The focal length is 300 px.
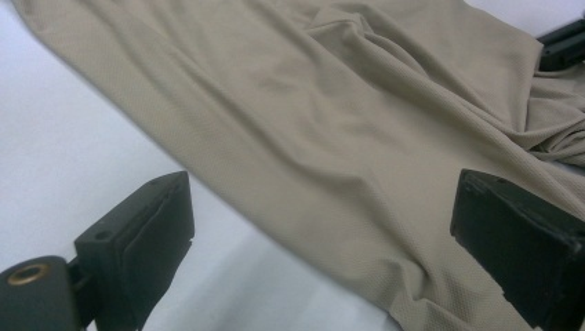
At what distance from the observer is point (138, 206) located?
7.2 cm

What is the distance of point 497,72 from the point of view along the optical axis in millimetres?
239

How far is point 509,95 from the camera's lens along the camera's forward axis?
224 mm

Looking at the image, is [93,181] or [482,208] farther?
[93,181]

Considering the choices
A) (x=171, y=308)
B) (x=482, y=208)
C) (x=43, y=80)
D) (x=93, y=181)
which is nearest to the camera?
(x=482, y=208)

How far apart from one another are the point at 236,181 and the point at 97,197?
0.220 feet

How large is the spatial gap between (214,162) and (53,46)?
143 mm

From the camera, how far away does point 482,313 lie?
0.138 metres

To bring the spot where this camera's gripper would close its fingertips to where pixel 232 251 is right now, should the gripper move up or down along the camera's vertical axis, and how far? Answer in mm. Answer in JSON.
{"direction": "down", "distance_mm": 32}

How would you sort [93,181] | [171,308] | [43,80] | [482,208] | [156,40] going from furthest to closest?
1. [156,40]
2. [43,80]
3. [93,181]
4. [171,308]
5. [482,208]

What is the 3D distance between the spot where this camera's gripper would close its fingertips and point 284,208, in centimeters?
4.5

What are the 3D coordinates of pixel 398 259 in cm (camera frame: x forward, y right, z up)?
(14.7, 5.2, -4.6)

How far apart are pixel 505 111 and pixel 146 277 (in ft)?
0.810

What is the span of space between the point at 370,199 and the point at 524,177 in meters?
0.097

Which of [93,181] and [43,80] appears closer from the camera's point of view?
[93,181]

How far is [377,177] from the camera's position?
173 mm

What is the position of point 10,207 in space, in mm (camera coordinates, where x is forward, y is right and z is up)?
(136, -129, -19)

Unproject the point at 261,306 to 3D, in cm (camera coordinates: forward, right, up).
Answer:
(12.8, -1.3, -6.0)

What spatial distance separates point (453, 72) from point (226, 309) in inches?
8.70

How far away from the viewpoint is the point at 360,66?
0.226m

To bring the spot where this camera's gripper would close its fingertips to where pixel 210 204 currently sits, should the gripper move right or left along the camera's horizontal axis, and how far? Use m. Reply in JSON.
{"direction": "left", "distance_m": 0.051}

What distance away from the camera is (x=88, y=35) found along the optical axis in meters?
0.206

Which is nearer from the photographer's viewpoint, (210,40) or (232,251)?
(232,251)

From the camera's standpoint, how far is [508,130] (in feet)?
0.652

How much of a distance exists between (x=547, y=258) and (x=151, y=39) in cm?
23.7

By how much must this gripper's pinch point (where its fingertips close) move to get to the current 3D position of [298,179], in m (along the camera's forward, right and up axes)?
(0.051, -0.006, 0.000)

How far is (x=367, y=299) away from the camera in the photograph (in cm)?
13.5
